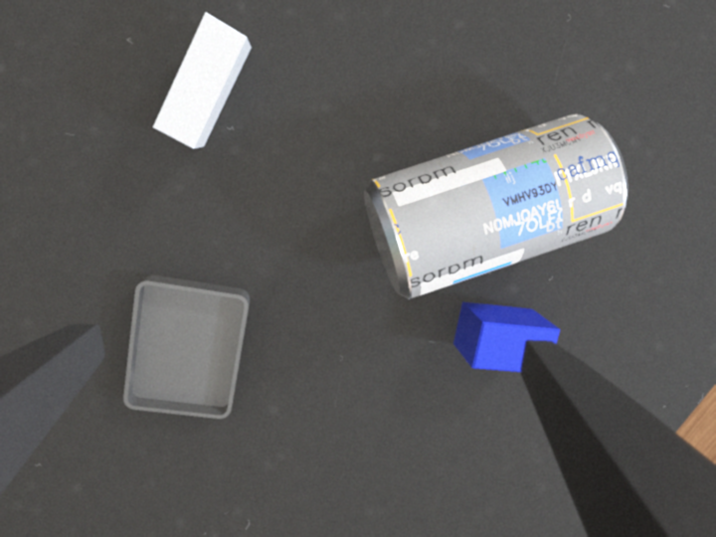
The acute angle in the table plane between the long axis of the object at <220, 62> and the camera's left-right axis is 61 degrees.
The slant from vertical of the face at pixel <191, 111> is 90 degrees.
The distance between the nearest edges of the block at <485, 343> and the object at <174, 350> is 5.2 in.
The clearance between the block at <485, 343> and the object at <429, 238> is 1.2 in.
